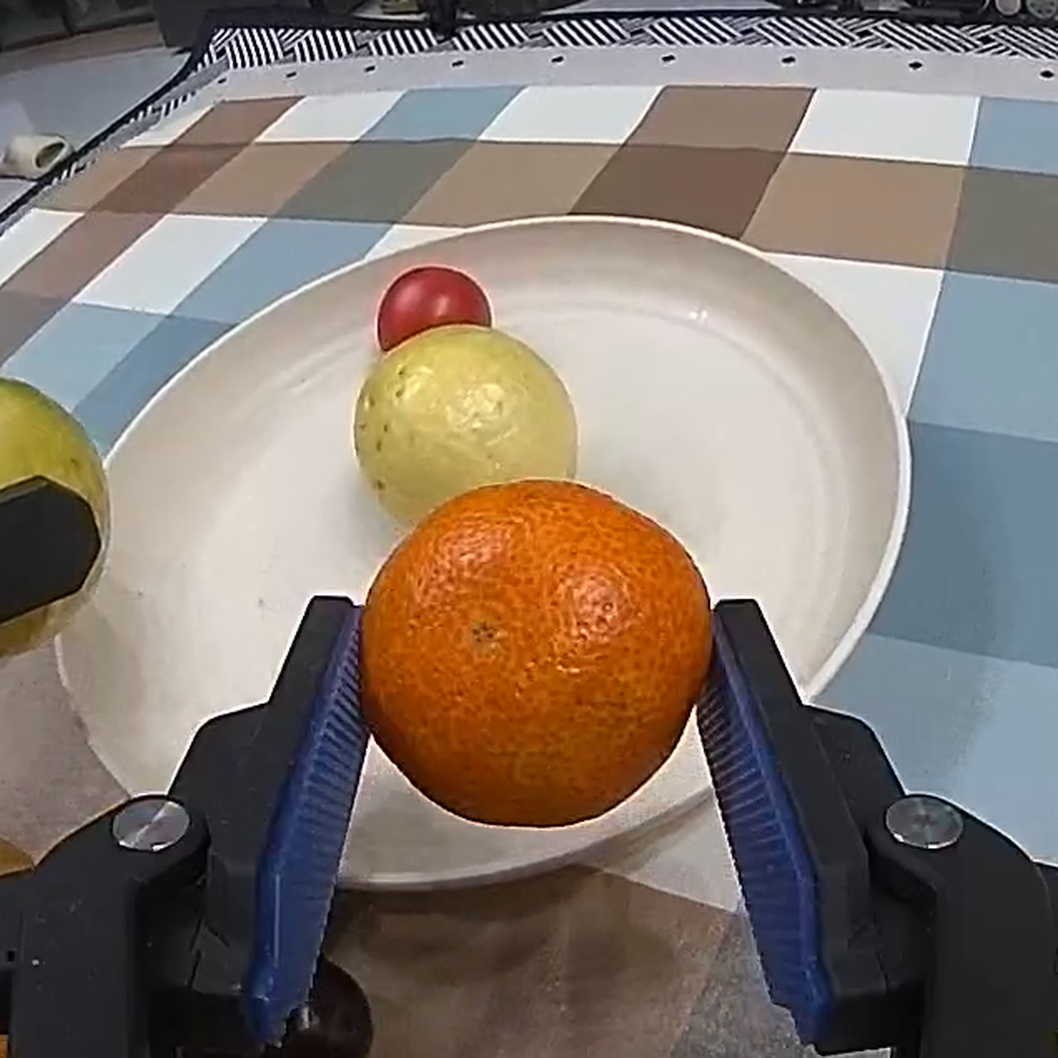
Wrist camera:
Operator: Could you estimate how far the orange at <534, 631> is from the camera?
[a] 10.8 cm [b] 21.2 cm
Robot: a
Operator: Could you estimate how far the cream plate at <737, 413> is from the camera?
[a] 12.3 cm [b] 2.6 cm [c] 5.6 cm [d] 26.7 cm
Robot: d
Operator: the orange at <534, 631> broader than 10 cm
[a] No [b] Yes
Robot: a
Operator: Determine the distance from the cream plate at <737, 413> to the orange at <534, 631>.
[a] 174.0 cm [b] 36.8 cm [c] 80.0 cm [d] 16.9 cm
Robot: d
